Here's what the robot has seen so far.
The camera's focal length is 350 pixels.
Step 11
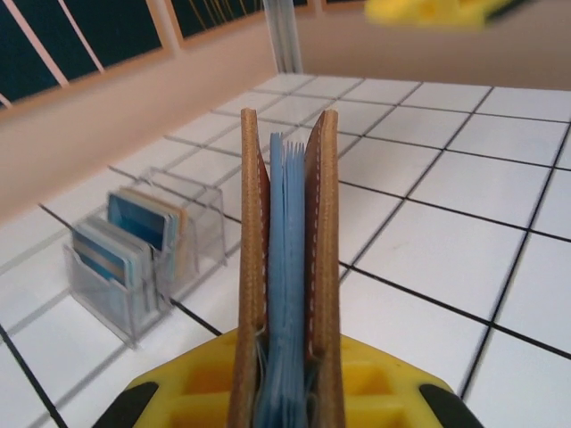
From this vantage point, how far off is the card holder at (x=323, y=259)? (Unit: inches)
2.2 inches
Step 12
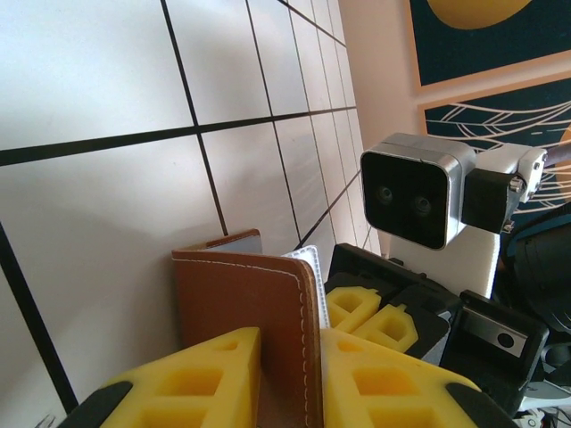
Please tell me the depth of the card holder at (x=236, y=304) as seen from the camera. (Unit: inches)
3.9 inches
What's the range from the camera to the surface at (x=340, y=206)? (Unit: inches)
16.6 inches
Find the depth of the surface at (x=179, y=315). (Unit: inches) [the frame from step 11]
10.5 inches
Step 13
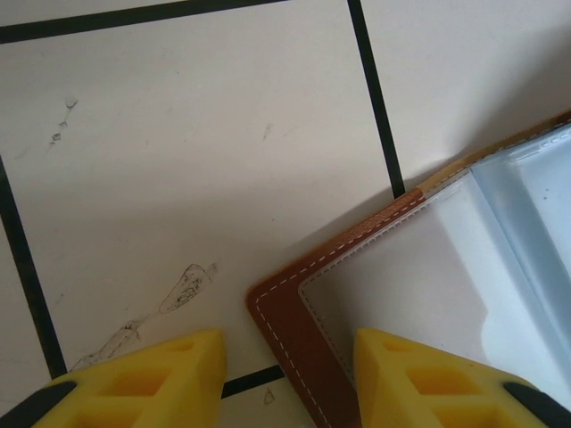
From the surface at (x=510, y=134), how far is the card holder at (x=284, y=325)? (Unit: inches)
3.6 inches
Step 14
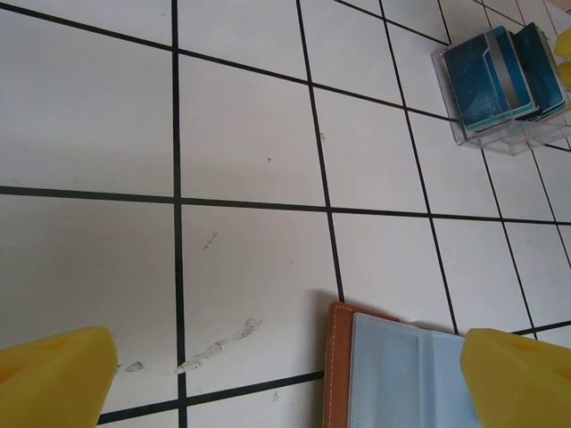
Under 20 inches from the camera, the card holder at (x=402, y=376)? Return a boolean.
True
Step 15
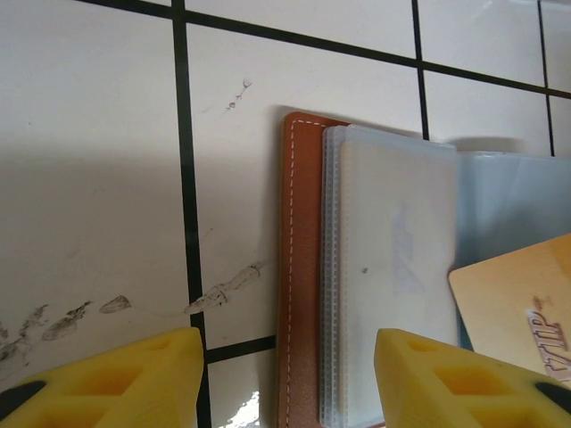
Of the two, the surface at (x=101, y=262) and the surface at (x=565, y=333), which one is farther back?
The surface at (x=565, y=333)
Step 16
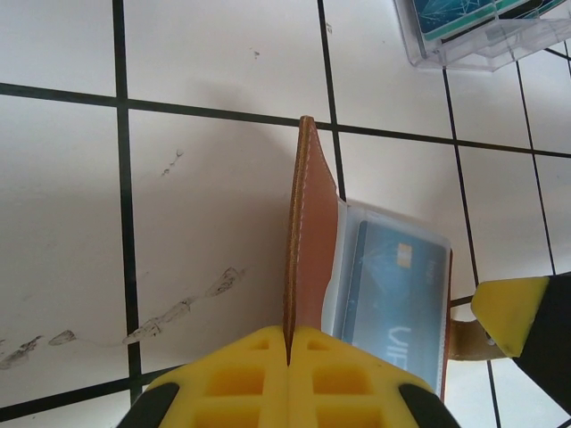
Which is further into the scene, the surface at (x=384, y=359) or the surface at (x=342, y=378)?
The surface at (x=384, y=359)
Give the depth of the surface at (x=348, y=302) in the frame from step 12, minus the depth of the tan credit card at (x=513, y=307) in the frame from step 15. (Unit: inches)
1.1 inches
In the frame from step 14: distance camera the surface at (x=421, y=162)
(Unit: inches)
11.8 inches
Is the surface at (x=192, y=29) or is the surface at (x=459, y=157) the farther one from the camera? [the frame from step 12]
The surface at (x=192, y=29)
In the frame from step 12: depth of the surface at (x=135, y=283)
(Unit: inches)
5.0 inches
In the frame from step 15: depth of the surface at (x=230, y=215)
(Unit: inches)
4.2 inches
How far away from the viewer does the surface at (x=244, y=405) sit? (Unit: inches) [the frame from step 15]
4.1 inches
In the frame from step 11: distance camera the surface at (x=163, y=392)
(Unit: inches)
2.4 inches
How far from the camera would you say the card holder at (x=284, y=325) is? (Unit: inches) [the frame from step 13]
3.8 inches
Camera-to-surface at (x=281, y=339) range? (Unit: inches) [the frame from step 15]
4.1 inches
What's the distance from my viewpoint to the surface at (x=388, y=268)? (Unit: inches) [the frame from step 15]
4.7 inches
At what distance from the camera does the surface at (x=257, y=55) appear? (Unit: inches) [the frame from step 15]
4.5 inches
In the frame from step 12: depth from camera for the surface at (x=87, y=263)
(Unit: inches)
4.3 inches
